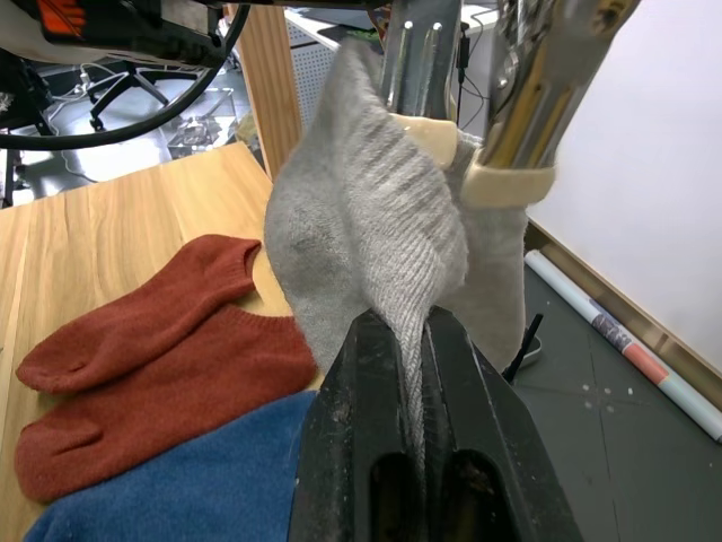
- What's the camera's distance to the light grey sock at 361,226?
A: 14.6 centimetres
B: 5.5 centimetres
C: 3.4 centimetres
D: 9.0 centimetres
- D
- What's the camera's distance to the spot at 332,370?
A: 7.2 centimetres
B: 14.4 centimetres
- A
- What's the camera's distance to the spot at 266,127?
A: 45.8 centimetres
B: 217.7 centimetres
C: 474.3 centimetres
D: 99.9 centimetres
- A
- What's the camera's distance to the spot at 350,364?
A: 6.9 centimetres
B: 3.8 centimetres
- A
- What's the camera's distance to the spot at 442,264?
A: 8.2 centimetres
B: 15.1 centimetres
C: 27.9 centimetres
- A
- What's the camera's distance to the spot at 454,149?
A: 9.7 centimetres
B: 4.7 centimetres
- A
